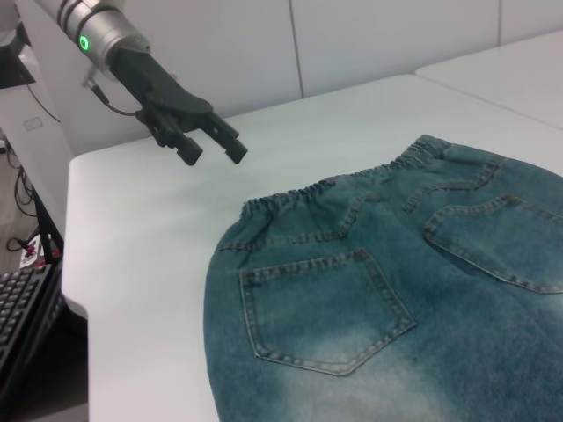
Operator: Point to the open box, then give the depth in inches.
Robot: I can't tell, because I don't see any open box.
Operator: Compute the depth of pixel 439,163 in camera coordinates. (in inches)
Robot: 23.0 in
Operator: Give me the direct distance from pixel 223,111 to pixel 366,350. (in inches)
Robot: 23.2 in
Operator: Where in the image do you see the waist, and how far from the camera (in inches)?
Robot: 298,195, 22.4 in
